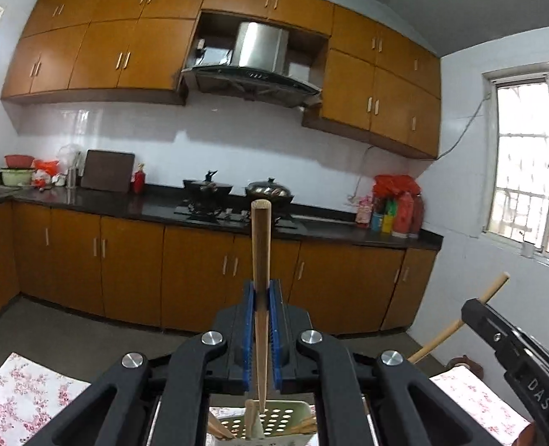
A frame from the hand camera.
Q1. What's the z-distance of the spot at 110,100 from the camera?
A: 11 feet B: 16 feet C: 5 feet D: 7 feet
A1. C

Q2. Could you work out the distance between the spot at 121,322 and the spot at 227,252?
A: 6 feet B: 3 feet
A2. B

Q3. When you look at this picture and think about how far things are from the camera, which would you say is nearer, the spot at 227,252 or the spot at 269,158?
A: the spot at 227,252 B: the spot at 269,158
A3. A

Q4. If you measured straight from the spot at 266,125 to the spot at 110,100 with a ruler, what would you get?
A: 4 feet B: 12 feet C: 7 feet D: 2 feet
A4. A

